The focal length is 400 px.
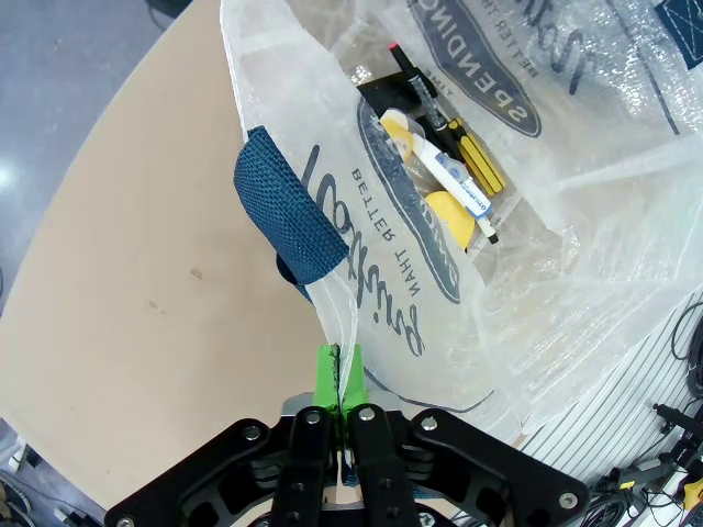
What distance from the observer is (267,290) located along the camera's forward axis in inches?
14.86

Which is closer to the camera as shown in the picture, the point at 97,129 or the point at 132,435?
the point at 97,129

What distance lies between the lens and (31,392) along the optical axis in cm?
37.2

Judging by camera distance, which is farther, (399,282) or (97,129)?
(97,129)

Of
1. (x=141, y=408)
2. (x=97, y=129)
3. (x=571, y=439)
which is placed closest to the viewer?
(x=97, y=129)

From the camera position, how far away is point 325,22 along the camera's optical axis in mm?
338

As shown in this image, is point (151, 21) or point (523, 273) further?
point (151, 21)

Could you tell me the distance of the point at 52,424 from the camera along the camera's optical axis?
38.0cm

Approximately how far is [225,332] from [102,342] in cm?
14.9

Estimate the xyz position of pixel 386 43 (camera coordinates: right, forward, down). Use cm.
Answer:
(3.4, 33.9, -21.6)

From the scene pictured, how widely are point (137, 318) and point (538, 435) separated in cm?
62.2

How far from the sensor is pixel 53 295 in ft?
1.189

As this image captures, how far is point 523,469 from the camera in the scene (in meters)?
0.081

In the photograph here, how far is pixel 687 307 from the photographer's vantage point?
57.5 centimetres

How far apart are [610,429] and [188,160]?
803 millimetres

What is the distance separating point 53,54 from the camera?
1.088 meters

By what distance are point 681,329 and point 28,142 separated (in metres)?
2.095

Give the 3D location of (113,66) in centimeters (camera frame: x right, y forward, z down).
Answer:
(-86.1, 112.6, -73.3)

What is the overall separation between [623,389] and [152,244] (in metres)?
0.773

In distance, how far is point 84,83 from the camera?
1124 millimetres

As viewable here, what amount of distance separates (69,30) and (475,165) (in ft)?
5.483

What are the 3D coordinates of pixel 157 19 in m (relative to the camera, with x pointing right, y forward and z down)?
(-0.699, 1.113, -0.900)

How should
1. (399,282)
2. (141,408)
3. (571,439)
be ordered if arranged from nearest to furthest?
(399,282) < (141,408) < (571,439)
